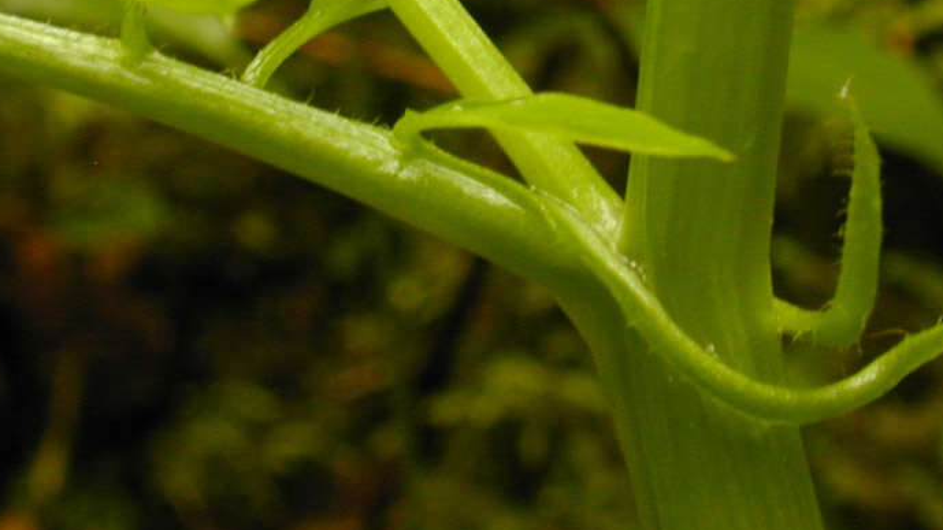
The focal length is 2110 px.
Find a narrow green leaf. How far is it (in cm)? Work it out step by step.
Location: (564, 125)
Opposite edges: (400, 115), (734, 156)
Apparent size = √((734 − 400)² + (156 − 115)²) = 337 px
Actual size ≈ 1.7 cm
Distance = focal length × actual size ÷ apparent size = 2110 × 1.7 ÷ 337 = 10.6 cm
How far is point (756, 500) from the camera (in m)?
0.116
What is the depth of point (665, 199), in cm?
11.5
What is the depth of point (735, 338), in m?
0.117
